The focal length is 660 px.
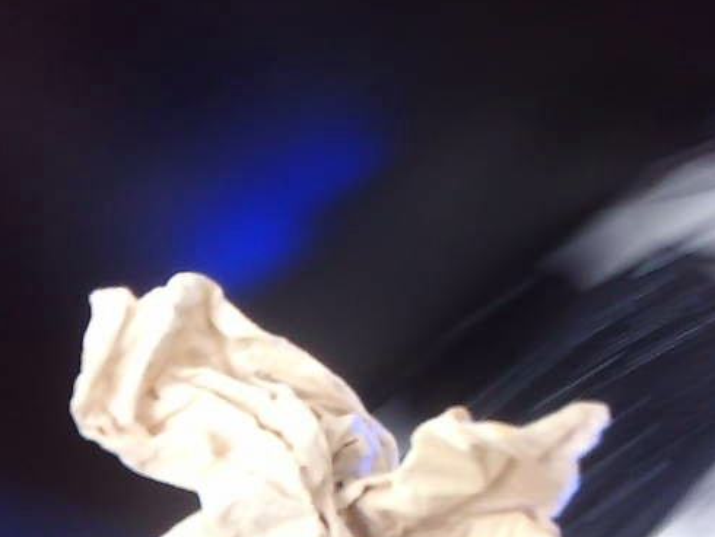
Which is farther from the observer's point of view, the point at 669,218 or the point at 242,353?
the point at 669,218

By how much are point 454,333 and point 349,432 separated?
1.313ft

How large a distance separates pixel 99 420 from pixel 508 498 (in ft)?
0.257

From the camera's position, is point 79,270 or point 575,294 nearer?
point 79,270

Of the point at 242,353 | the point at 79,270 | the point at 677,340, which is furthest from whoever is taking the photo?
the point at 677,340

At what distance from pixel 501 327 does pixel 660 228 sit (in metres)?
0.154

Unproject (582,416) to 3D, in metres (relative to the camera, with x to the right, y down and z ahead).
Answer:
(0.047, 0.031, 0.133)

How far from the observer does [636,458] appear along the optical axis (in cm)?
41.6

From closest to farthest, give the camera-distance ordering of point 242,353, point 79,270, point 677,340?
point 242,353 < point 79,270 < point 677,340

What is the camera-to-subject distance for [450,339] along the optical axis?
52.6cm

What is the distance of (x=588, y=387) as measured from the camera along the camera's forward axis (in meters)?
0.455

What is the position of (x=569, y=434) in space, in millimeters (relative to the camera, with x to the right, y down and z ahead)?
(43, 34, 132)

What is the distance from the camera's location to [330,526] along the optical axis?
0.123 meters

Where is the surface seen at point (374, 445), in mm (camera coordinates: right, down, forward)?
(3, 37, 135)

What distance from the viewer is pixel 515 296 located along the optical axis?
20.95 inches

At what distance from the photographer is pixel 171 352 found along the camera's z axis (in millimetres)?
133

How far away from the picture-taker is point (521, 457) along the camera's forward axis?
5.04 inches

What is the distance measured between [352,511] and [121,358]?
0.174 feet

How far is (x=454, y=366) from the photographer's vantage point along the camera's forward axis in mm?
514

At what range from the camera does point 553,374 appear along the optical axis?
47.2 centimetres

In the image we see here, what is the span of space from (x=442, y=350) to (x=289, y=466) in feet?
1.336

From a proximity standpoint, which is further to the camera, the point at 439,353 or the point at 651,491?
the point at 439,353

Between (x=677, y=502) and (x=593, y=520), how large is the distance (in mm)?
53
